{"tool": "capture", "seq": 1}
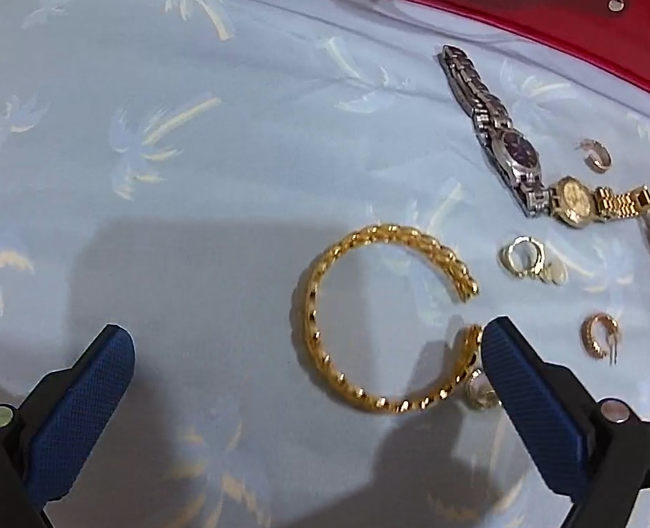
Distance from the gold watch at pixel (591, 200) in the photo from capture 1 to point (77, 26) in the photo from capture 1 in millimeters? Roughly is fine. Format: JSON {"result_mm": 258}
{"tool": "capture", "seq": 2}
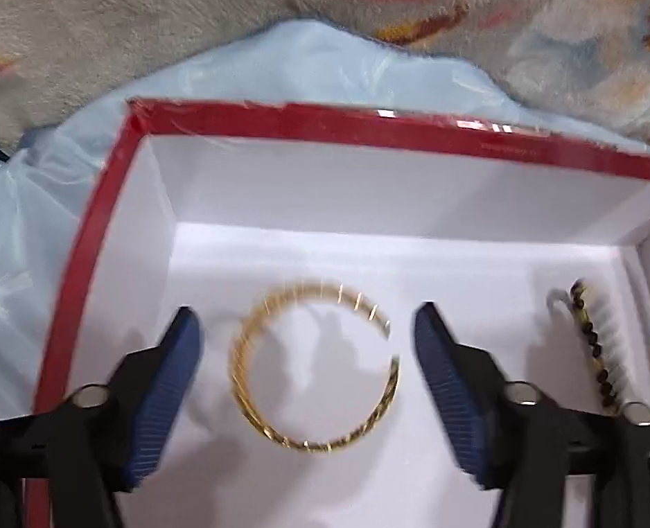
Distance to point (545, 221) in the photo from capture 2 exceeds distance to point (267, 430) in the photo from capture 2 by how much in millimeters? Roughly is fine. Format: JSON {"result_mm": 35}
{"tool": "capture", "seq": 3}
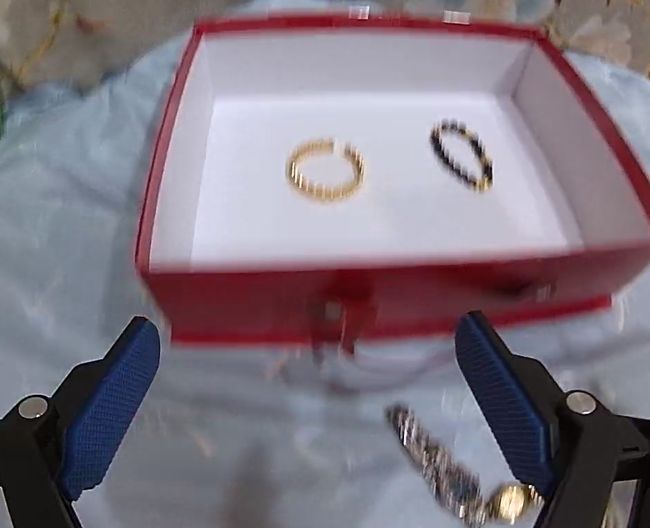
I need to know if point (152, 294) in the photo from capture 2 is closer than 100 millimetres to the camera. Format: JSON {"result": false}
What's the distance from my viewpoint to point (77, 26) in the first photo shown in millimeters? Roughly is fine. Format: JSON {"result_mm": 164}
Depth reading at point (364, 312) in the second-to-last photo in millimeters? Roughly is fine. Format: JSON {"result_mm": 215}
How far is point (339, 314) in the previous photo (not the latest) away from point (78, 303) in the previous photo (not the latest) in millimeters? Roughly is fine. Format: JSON {"result_mm": 127}
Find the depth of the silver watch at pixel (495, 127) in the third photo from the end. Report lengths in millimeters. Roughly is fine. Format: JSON {"result_mm": 164}
